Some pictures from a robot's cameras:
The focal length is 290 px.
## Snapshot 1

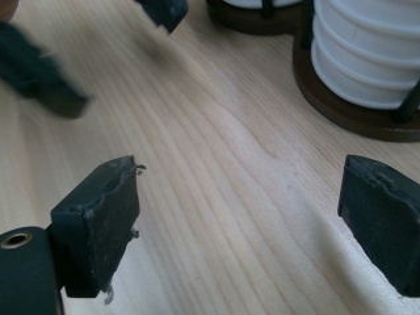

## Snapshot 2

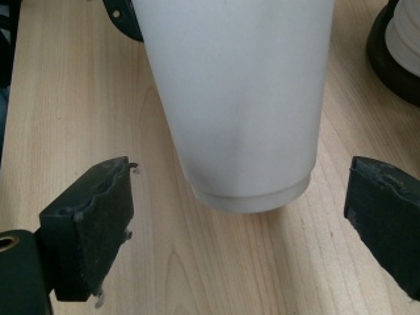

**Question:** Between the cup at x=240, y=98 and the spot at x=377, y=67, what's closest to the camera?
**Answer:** The cup at x=240, y=98.

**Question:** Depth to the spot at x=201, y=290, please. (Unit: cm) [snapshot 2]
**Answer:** Around 16.3 cm.

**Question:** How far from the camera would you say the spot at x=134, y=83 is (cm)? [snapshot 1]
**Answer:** Around 20.4 cm.

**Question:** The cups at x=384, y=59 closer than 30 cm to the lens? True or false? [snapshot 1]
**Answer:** True.

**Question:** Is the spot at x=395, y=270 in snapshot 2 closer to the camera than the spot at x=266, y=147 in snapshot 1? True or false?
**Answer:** True.

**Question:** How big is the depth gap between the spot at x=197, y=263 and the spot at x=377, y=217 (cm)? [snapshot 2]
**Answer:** Around 9.1 cm.

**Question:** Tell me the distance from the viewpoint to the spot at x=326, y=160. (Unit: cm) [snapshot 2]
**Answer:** Around 18.1 cm.

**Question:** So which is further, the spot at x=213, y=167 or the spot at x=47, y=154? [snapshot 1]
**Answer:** The spot at x=47, y=154.

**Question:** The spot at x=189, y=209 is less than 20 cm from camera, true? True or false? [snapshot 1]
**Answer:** True.

